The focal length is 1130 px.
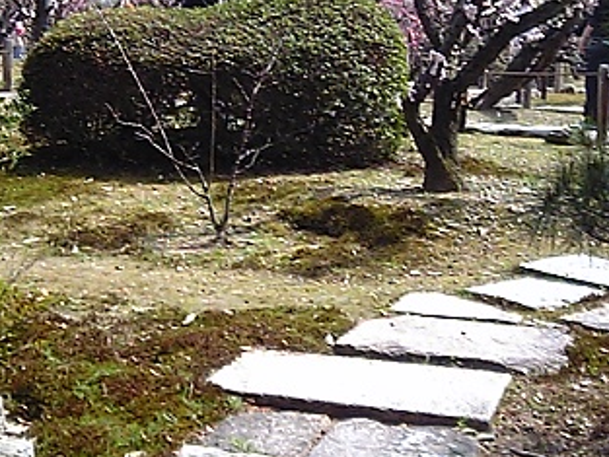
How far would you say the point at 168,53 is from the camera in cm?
750

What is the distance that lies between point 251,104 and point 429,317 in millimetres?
3166

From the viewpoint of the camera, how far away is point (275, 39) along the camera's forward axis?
7.54 meters

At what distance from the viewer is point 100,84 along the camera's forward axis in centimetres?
758

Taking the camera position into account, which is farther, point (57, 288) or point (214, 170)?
point (214, 170)

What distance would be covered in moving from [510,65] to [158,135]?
6714 millimetres

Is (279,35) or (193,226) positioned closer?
(193,226)

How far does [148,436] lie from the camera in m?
3.06

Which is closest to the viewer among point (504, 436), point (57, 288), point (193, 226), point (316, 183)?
point (504, 436)

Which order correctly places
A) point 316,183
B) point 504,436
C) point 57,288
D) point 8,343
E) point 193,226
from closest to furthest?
point 504,436, point 8,343, point 57,288, point 193,226, point 316,183

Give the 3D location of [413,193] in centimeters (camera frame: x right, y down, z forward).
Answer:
(63, -21, 671)

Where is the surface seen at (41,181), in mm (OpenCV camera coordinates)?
(-1683, -296, 7142)

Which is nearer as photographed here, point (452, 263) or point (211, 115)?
point (452, 263)

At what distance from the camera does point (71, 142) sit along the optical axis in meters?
7.75

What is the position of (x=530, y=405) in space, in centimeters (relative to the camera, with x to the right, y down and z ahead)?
(64, 50, 336)

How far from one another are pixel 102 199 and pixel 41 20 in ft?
22.2

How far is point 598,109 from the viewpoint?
388 inches

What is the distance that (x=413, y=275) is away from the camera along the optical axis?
16.9ft

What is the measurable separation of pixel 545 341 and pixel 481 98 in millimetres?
8615

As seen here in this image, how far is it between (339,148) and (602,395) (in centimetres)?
453

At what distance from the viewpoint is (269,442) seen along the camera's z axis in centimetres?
300

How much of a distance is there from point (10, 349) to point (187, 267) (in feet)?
4.98

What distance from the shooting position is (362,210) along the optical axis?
617cm
